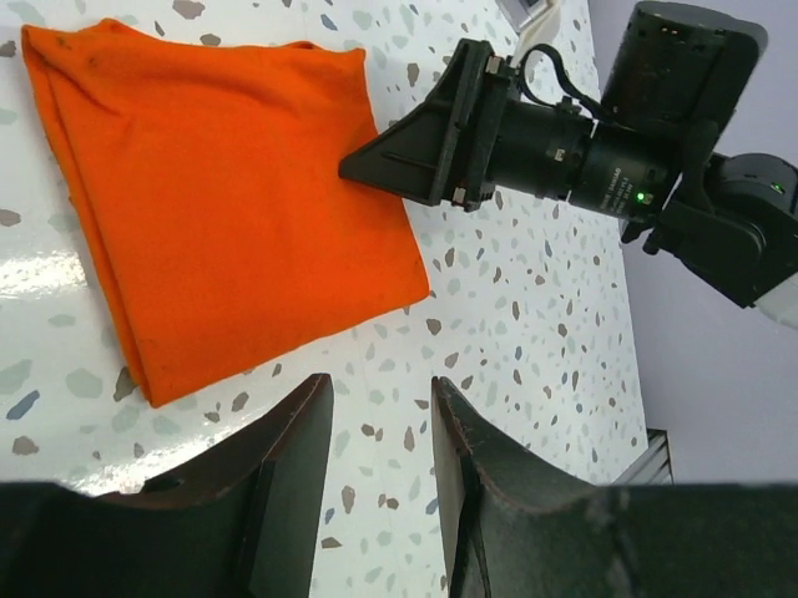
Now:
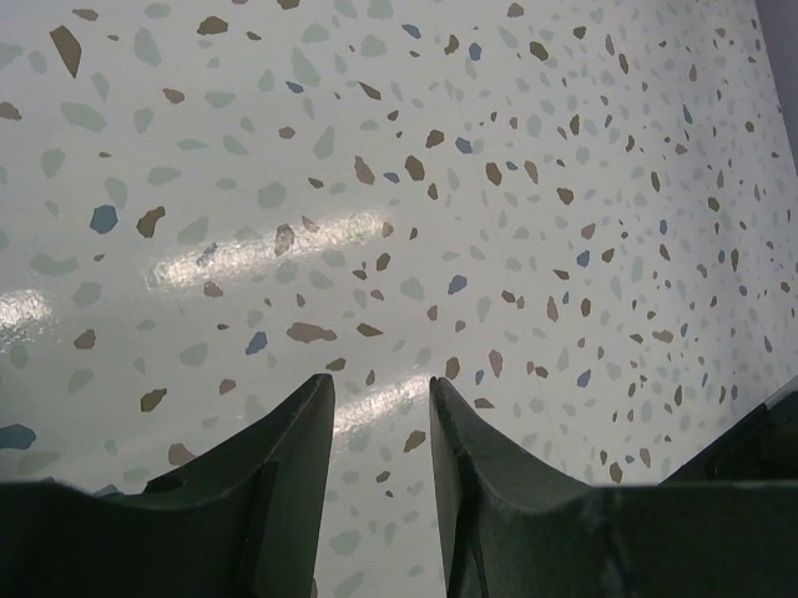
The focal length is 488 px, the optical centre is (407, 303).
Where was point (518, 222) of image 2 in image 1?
[385, 354]
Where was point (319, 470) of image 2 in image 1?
on the gripper
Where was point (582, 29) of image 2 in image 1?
hidden
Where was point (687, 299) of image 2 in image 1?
[532, 419]
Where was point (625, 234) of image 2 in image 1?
[484, 361]
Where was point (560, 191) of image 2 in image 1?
[429, 321]
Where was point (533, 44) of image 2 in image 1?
hidden
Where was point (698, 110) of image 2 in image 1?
[558, 244]
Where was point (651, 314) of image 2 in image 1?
hidden
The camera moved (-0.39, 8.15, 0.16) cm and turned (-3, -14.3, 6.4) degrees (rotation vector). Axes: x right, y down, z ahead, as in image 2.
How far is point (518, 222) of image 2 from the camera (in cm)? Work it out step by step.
Same point in image 1: (385, 354)
Lens distortion: small
Corrected for the turn = (385, 354) rotated by (3, 14.3, -6.4) degrees = (512, 324)
Disparity in y = 324 - 222 = 102 px
Pixels from centre = 324 - 303 = 21 px
Depth = (focal length * move down - pixels from centre * move ahead) / disparity = (488 * 8.15 - 21 * 0.16) / 102 = (3977.2 - 3.36) / 102 = 3973.84 / 102 = 39.0 cm
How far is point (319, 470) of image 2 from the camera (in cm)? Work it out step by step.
Same point in image 1: it moves with the camera, so can't triangulate
Depth ≈ 12.1 cm
